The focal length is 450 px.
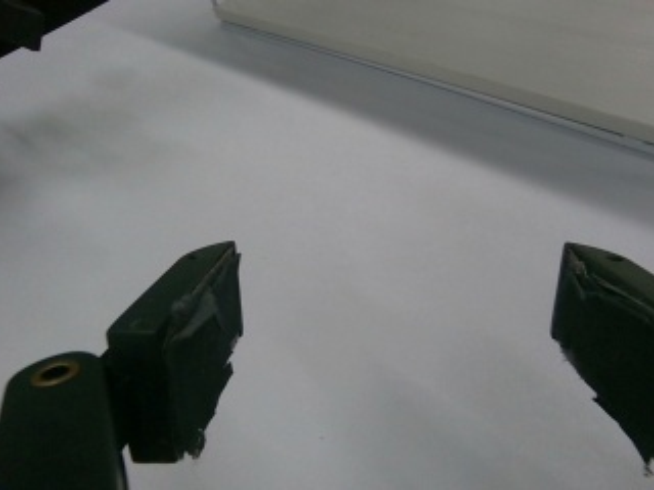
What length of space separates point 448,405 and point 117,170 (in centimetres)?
24.6

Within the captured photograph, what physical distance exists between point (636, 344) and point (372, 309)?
0.130m

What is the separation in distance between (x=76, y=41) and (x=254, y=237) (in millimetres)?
326

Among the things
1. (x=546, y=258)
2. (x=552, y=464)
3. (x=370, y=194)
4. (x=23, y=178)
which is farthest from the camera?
(x=23, y=178)

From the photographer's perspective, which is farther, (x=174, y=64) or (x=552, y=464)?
(x=174, y=64)

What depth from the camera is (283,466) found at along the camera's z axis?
165 mm

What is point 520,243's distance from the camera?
19.7 centimetres

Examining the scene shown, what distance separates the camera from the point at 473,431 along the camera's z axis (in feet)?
0.513

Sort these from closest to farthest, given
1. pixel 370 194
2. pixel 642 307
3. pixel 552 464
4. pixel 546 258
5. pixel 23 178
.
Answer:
1. pixel 642 307
2. pixel 552 464
3. pixel 546 258
4. pixel 370 194
5. pixel 23 178

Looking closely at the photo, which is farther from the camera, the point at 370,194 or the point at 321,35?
the point at 321,35

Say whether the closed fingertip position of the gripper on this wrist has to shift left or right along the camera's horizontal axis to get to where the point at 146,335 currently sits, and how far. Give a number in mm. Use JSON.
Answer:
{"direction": "left", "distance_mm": 43}

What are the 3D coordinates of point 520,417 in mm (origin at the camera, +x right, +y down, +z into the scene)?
(70, 62, 155)

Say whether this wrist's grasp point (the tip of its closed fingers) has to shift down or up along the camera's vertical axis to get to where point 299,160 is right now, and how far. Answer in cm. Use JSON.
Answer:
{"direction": "up", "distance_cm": 5.6}

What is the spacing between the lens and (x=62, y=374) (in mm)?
69

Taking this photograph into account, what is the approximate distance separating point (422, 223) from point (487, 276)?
42 mm

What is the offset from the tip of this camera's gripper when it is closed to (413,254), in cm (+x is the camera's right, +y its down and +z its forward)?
(2.4, -0.2, 9.5)

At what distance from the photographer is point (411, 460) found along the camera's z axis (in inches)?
6.14

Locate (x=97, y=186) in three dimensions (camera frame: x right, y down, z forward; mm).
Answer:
(-143, -37, 288)

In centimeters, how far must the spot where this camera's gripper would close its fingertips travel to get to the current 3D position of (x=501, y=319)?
9.0

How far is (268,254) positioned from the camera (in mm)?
226

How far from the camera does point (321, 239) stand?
0.224 metres

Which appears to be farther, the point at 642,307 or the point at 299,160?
the point at 299,160

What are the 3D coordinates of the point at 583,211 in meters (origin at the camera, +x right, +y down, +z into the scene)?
(0.120, -0.016, 0.199)

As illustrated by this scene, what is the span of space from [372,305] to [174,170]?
0.160 m

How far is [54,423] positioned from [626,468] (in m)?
0.164

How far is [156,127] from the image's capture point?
1.028 feet

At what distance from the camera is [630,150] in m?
0.214
